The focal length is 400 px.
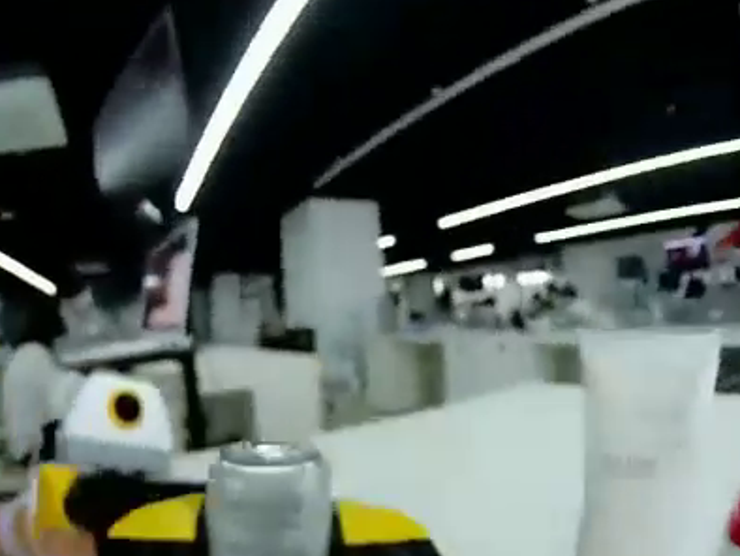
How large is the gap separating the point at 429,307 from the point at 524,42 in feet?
11.701

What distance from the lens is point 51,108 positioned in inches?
76.99

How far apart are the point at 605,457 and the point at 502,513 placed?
27.8 cm

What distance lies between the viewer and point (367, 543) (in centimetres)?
8.0

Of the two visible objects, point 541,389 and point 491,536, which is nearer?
point 491,536

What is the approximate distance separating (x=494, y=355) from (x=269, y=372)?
1682 millimetres

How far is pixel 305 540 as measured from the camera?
3.01 inches

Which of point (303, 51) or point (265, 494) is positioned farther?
point (303, 51)

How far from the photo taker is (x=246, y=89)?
2.499 metres

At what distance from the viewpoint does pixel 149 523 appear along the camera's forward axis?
0.248 feet

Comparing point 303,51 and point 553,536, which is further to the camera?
point 303,51

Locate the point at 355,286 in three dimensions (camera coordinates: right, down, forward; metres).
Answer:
(-0.172, 0.102, 4.876)

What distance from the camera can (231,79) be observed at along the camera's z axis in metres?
2.382

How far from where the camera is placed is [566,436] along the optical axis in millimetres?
554

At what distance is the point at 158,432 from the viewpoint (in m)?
0.222

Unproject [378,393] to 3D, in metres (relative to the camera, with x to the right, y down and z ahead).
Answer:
(0.097, 1.038, 3.529)

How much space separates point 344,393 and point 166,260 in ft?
9.238

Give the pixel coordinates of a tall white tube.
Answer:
[637, 487]
